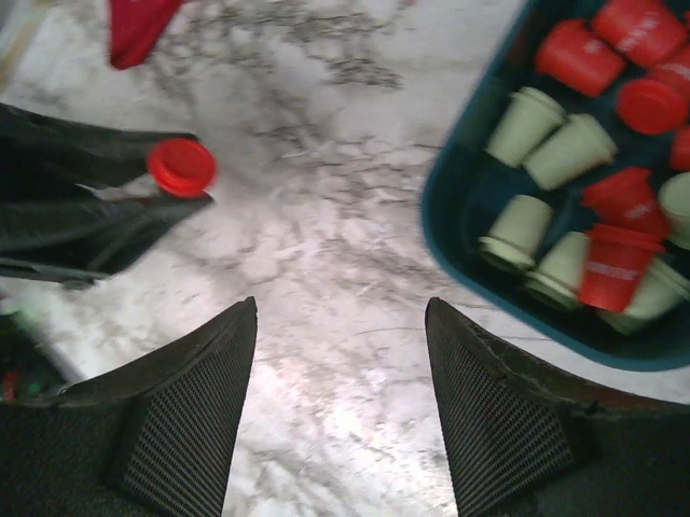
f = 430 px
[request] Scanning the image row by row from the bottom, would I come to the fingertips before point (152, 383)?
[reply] No.
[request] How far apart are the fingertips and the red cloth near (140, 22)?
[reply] It's 43.6 cm.
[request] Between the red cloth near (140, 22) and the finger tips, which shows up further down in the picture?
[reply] The finger tips are further down in the picture.
